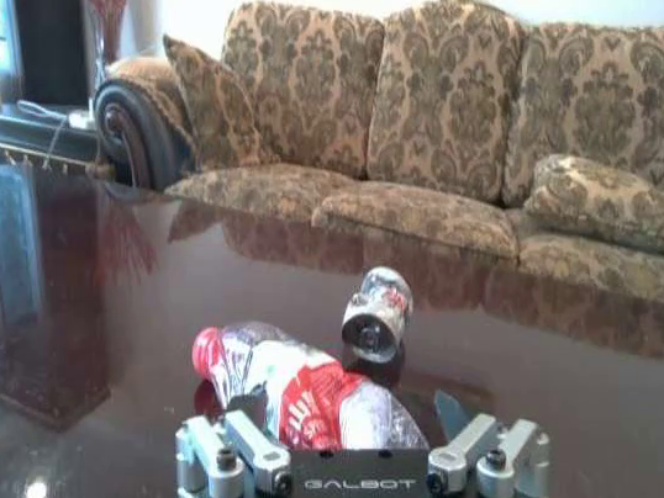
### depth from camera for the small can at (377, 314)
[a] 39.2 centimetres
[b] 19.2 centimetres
[a] 39.2 centimetres

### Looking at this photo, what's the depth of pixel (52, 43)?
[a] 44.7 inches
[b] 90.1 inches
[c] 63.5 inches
[b] 90.1 inches

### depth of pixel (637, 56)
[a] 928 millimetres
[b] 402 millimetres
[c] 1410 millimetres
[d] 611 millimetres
[c] 1410 millimetres

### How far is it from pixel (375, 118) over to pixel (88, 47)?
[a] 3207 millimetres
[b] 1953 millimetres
[b] 1953 millimetres

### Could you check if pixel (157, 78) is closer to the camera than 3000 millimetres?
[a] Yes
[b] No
[a] Yes

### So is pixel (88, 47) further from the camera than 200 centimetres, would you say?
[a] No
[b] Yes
[b] Yes

